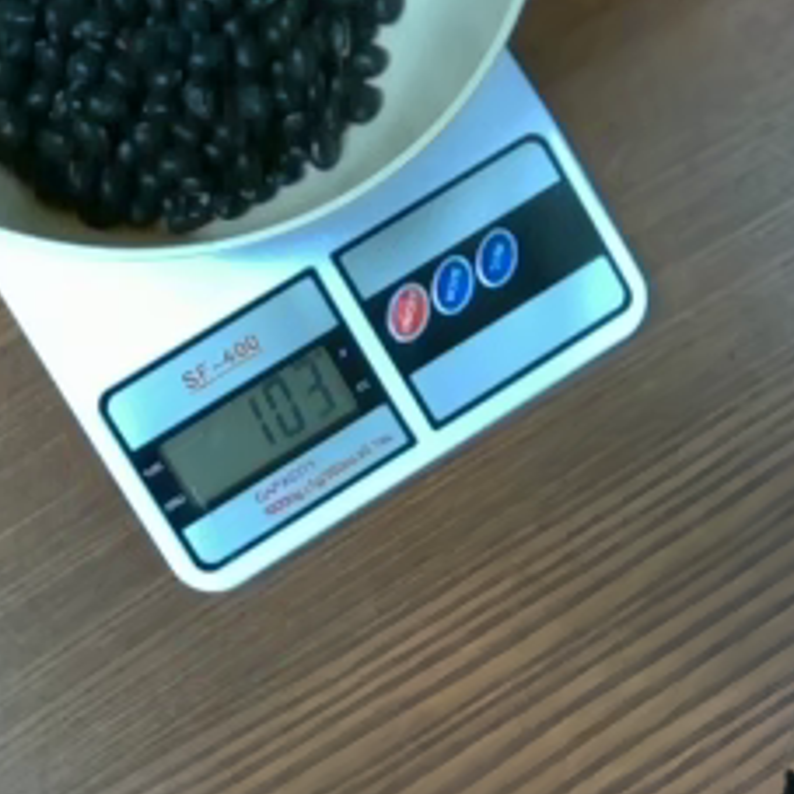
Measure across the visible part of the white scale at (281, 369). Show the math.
Actual span ≈ 15.1 cm
Opposite edges: (85, 424), (559, 133)
Apparent span = √((559 - 85)² + (424 - 133)²) = 556 px
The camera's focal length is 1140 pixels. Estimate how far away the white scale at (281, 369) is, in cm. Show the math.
Depth = focal length · actual span / apparent span = 1140 · 15.1 / 556 = 31.0 cm
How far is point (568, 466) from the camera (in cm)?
32.9
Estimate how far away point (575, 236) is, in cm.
31.2
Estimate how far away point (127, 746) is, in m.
0.314
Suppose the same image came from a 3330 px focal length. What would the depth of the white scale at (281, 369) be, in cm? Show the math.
Depth = focal length · actual span / apparent span = 3330 · 15.1 / 556 = 90.4 cm
